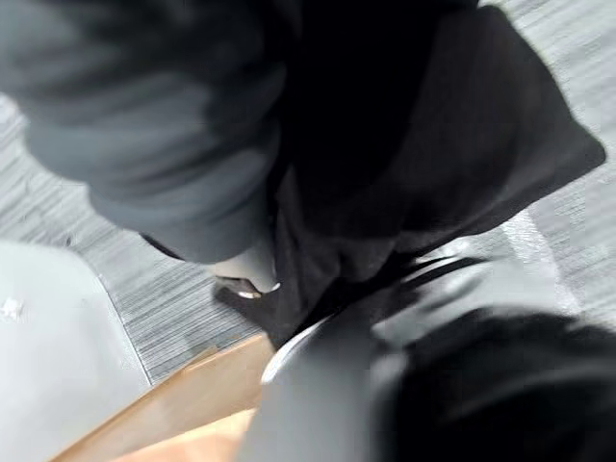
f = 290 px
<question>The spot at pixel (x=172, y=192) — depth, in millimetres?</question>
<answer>Close to 79 millimetres.</answer>
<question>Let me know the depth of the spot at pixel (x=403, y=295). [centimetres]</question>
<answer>That's 11.3 centimetres.</answer>
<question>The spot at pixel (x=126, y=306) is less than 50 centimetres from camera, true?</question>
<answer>no</answer>
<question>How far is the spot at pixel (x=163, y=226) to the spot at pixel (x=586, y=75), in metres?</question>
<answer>I'd say 0.860 metres.</answer>
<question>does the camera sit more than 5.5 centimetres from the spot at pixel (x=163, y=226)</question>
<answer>yes</answer>
